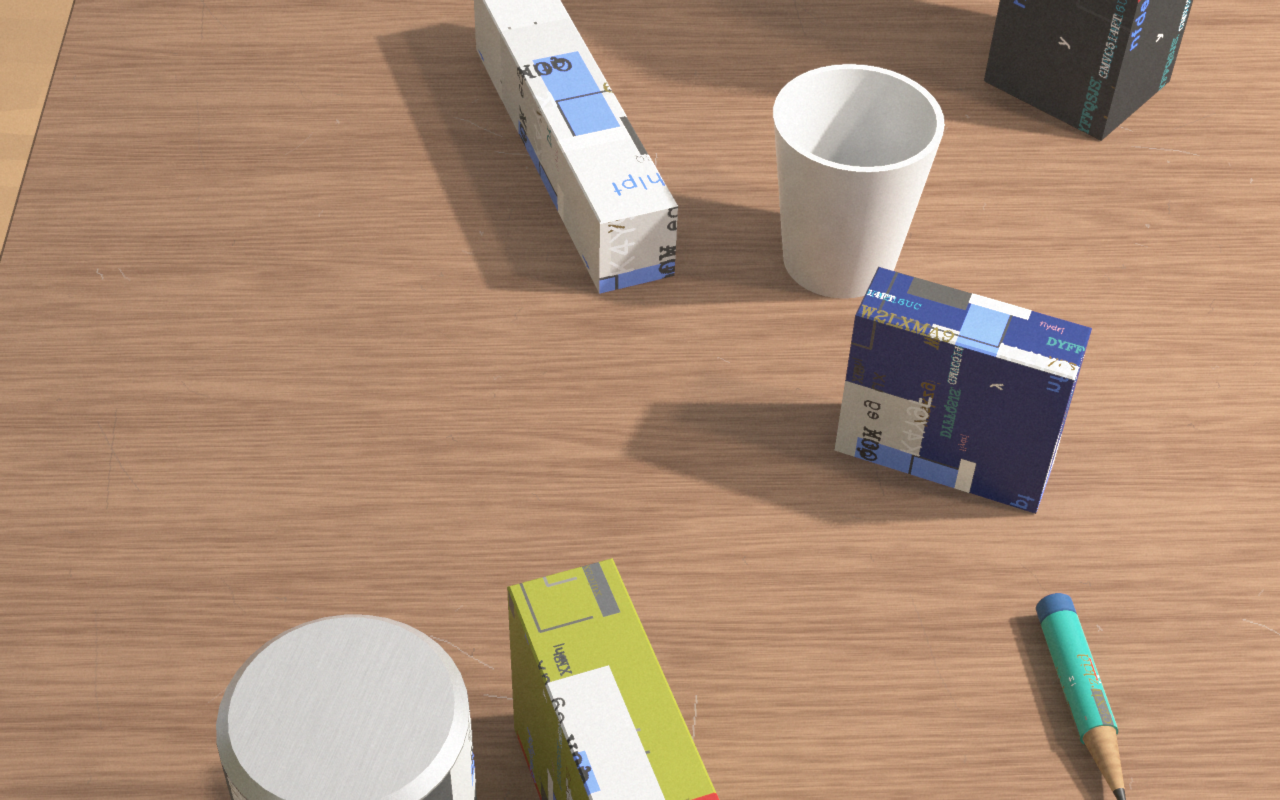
The marker at <1082, 686> and the cup at <846, 201> sit about 8.9 inches from each other.
Along the camera's viewing axis, the surface at <206, 732> is 25.9 inches out.
Measured from the camera, the farther of the surface at <1078, 51> and the marker at <1082, 686> is the surface at <1078, 51>.
The distance between the camera and the cup at <846, 201> comes out to 30.2 inches.
The box at <579, 141> sits 32.4 inches from the camera.
From the look of it, the surface at <473, 295> is 32.1 inches from the camera.
The estimated depth of the surface at <978, 340> from the camera is 27.2 inches.
The surface at <274, 690> is at a depth of 21.3 inches.
